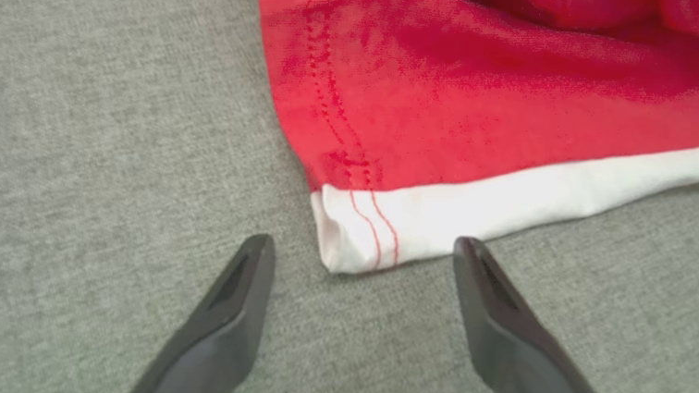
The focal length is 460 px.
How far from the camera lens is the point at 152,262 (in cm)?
10.0

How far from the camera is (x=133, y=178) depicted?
10.8cm

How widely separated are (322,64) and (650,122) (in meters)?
0.106

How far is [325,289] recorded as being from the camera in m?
0.106

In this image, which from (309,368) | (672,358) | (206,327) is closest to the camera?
(206,327)

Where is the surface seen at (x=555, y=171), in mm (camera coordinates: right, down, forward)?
(57, -7, 126)

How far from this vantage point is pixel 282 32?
0.386ft

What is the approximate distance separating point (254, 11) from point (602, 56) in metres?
0.109

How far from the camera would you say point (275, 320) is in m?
0.101

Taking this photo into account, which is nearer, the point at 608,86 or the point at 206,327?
the point at 206,327

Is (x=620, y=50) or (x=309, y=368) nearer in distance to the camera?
(x=309, y=368)

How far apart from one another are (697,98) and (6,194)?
207 mm

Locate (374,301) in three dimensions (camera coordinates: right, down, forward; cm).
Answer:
(0.6, 2.5, 10.7)

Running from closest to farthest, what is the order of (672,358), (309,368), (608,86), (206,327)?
(206,327)
(309,368)
(672,358)
(608,86)

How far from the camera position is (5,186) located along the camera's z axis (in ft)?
0.333

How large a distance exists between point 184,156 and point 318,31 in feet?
0.155

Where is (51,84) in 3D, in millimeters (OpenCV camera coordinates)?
(-76, -29, 115)

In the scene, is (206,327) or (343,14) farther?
(343,14)

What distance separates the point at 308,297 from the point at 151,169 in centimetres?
4.9

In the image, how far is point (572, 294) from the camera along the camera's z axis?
11.9cm

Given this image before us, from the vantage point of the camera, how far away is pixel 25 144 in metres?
0.107

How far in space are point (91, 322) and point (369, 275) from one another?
62 millimetres

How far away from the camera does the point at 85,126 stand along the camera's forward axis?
0.112 meters
